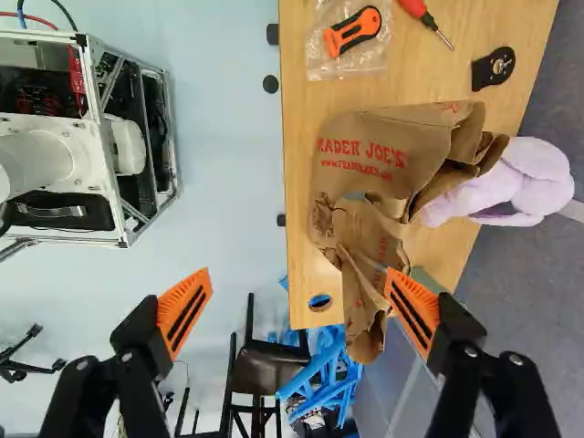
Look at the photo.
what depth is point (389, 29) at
40.4 cm
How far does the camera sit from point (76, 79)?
50.5 cm
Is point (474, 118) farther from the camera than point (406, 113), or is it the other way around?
point (406, 113)
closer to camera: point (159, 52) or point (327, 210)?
point (327, 210)
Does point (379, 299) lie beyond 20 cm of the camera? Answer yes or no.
yes
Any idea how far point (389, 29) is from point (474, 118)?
35.7 cm
